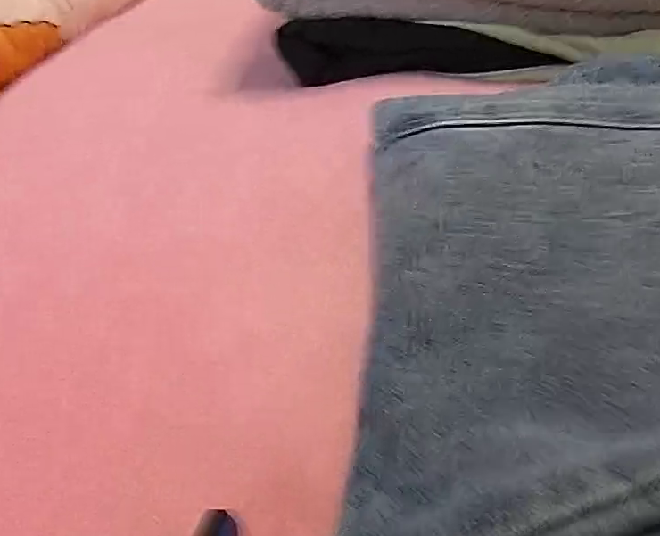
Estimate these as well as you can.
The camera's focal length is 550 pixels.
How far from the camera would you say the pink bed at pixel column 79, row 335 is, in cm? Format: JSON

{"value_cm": 18.0}

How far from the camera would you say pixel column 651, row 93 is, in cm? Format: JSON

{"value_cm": 18.8}

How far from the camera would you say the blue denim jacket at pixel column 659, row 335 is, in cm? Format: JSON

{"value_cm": 10.4}

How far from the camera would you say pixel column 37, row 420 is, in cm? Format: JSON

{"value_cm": 15.4}

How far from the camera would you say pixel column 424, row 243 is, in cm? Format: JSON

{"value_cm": 14.7}

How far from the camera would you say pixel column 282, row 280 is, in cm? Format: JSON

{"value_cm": 17.6}

